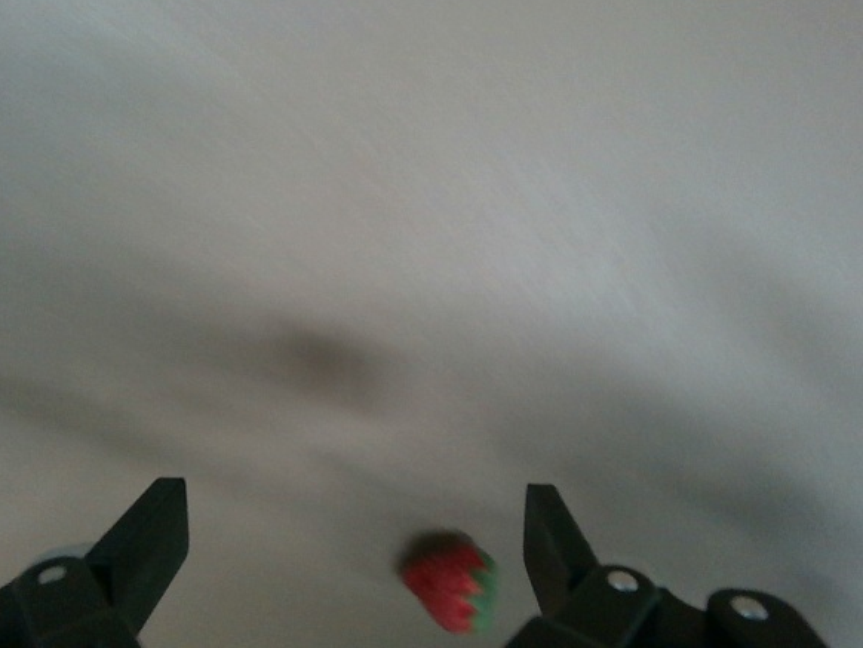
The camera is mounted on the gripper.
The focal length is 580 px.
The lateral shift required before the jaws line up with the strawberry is 3 cm right.
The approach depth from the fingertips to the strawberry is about 5 cm.
